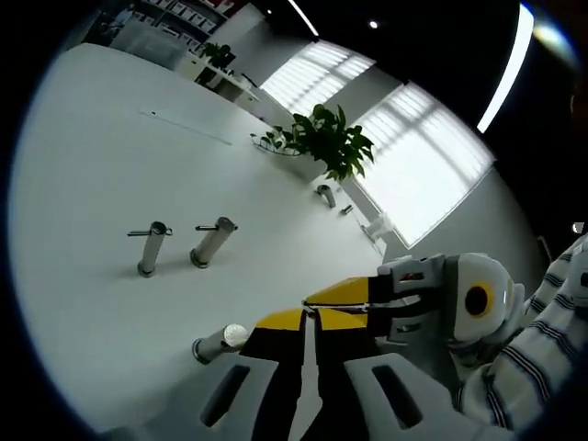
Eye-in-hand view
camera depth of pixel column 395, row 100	216 centimetres.
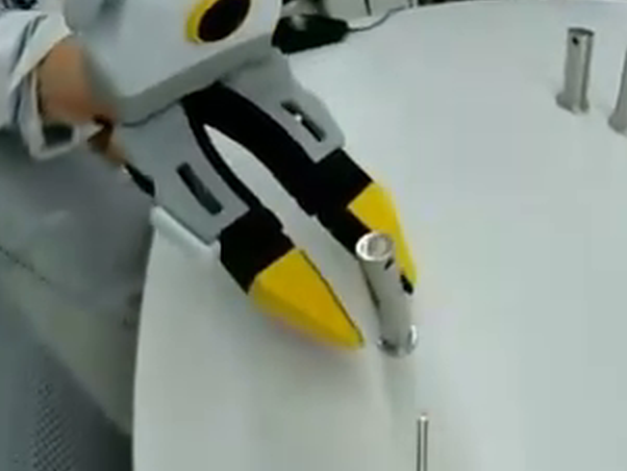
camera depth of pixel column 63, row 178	27 centimetres.
